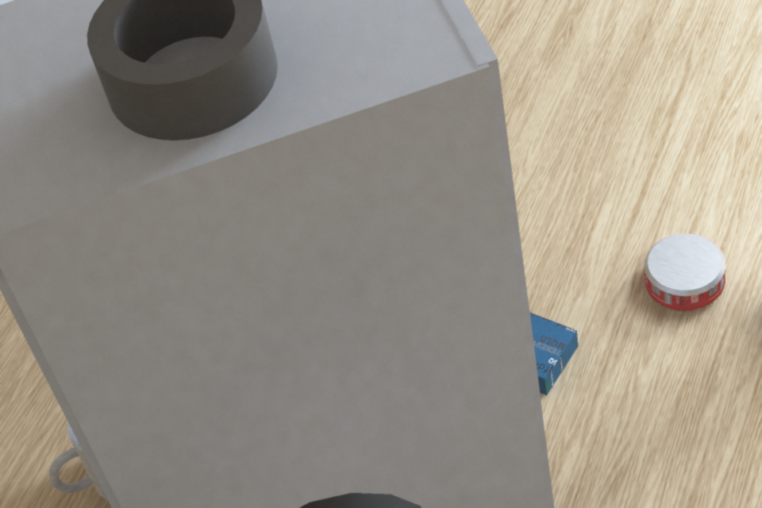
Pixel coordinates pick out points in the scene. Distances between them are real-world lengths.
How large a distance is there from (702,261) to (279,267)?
0.771 metres

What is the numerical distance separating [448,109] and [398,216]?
0.091 m

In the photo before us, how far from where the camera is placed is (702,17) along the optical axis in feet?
6.640

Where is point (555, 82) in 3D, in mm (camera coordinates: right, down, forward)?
(211, -207, 1988)

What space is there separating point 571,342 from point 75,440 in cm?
51.6

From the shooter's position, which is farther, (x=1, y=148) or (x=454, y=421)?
(x=454, y=421)

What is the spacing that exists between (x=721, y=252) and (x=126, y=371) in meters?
0.834

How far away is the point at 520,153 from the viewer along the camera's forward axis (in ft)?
6.302

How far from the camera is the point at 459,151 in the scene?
3.462 feet

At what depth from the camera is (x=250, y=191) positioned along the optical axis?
3.351 feet

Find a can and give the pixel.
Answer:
(684, 272)

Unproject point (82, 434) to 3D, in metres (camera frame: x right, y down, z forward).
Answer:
(-0.207, 0.125, 1.142)

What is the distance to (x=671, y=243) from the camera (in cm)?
175.6

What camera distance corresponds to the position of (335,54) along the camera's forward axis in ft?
3.406

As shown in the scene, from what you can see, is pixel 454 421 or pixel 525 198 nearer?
pixel 454 421

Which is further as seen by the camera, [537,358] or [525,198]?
[525,198]

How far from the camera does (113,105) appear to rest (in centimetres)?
101.7

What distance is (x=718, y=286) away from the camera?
172.5 cm
